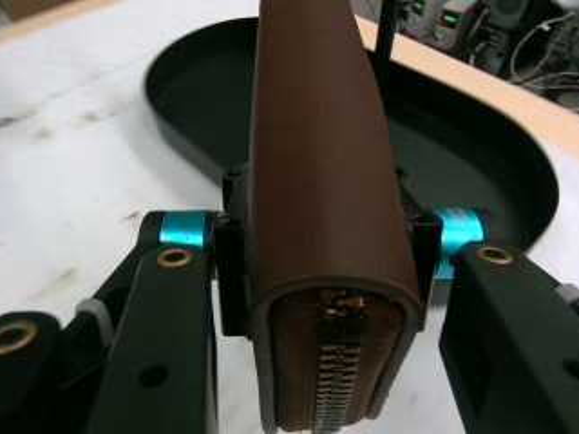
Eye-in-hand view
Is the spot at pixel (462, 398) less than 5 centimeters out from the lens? No.
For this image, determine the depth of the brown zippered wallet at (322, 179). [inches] 3.1 inches.
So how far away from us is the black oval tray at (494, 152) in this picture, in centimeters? 25.1 centimeters.
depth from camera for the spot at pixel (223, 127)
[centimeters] 29.2 centimeters.
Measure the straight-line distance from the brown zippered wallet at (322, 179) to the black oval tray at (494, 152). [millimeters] 214 millimeters.
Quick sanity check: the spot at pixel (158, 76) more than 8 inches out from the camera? Yes.
